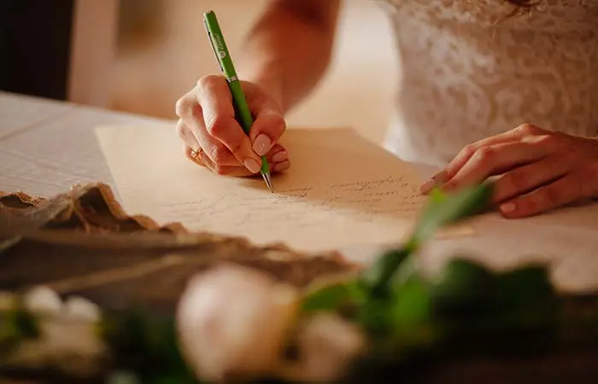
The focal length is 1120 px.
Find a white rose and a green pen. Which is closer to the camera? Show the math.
White rose: at (235, 322), depth ≈ 48.1 cm
Green pen: at (232, 83), depth ≈ 78.7 cm
Depths: 48.1 < 78.7
Answer: white rose
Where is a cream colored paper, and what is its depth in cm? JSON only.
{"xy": [299, 200], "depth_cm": 74.2}
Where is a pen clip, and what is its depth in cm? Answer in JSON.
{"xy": [213, 45], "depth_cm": 78.9}
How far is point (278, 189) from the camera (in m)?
0.766
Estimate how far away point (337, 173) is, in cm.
79.2
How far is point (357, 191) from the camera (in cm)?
75.6
